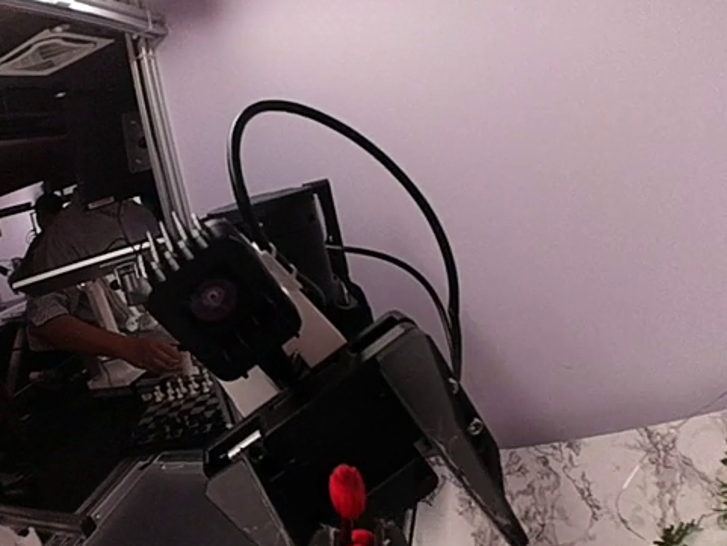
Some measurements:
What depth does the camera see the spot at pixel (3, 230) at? Close to 325.1 cm.
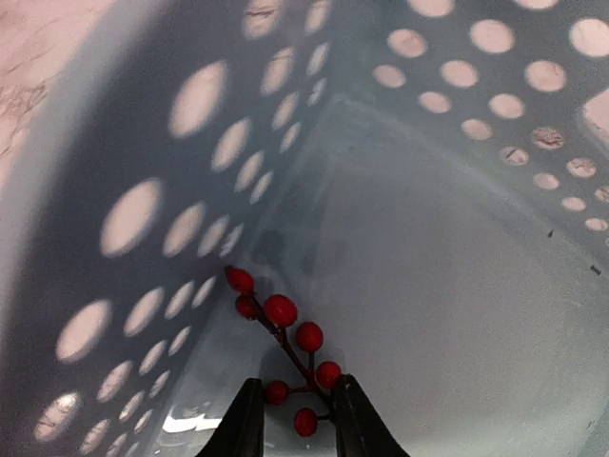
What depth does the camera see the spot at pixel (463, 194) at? Close to 10.2 cm.
